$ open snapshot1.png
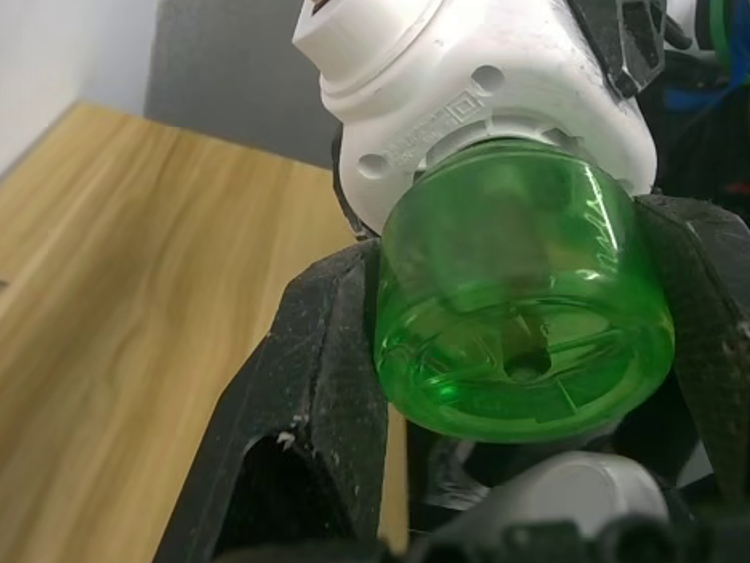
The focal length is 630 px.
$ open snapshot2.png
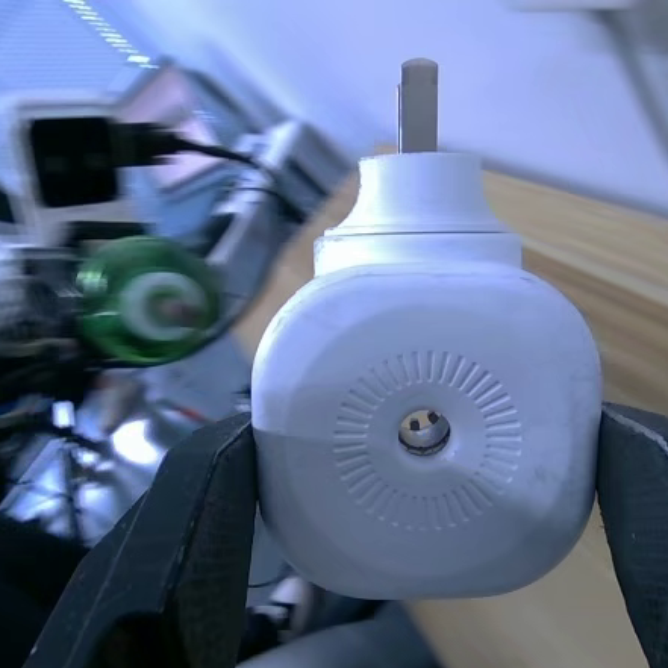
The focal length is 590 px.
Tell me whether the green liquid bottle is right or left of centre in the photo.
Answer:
left
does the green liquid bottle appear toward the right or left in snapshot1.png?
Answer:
right
